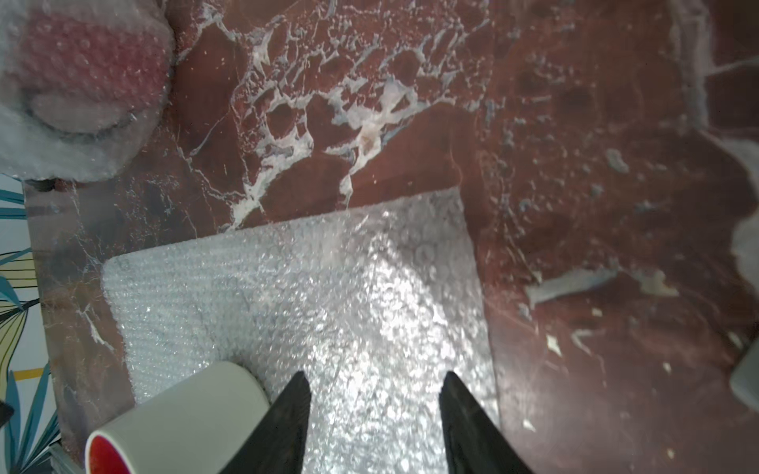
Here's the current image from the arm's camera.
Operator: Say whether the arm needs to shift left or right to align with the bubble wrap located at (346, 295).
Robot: left
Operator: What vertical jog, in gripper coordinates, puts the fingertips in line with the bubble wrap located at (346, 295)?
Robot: 0.8 in down
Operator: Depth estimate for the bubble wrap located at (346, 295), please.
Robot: 6.6 in
